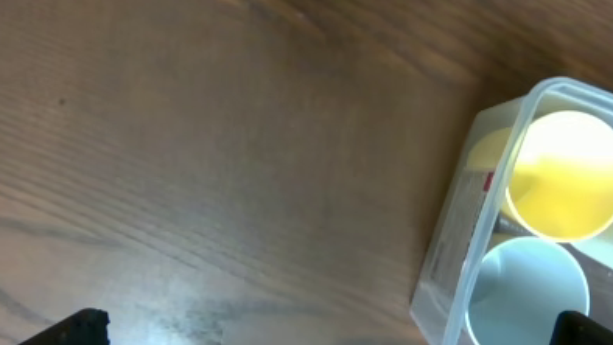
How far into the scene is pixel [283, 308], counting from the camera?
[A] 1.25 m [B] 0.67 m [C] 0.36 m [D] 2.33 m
[C] 0.36 m

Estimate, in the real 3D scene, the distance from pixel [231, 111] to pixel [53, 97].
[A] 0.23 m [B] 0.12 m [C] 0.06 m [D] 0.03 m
[B] 0.12 m

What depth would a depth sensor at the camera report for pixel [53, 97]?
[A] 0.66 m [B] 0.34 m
[B] 0.34 m

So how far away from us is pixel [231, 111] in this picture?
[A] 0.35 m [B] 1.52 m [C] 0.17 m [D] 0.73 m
[A] 0.35 m

